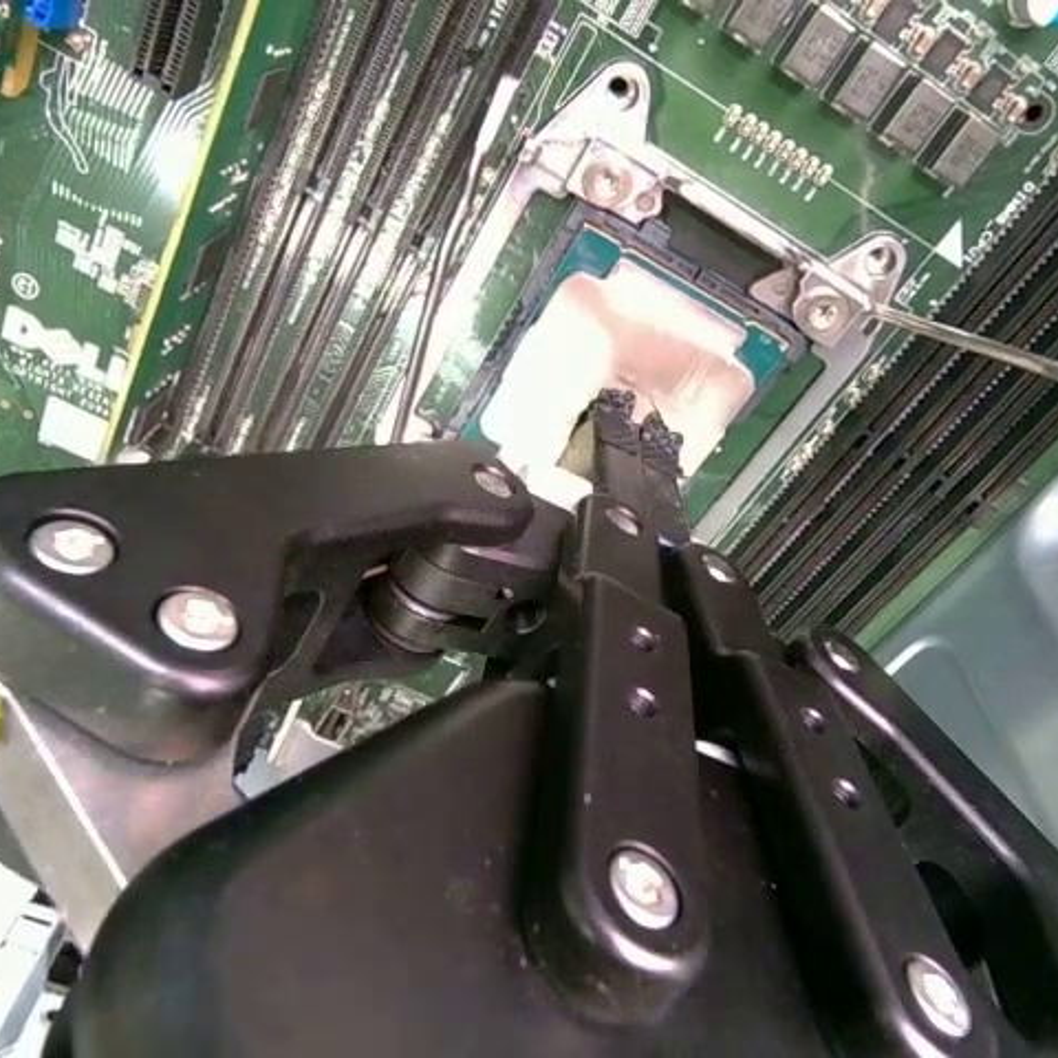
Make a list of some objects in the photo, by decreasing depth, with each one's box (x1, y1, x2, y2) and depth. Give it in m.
1. metal lever rod: [390, 75, 520, 443], 0.146 m
2. black RAM slot: [132, 0, 225, 97], 0.136 m

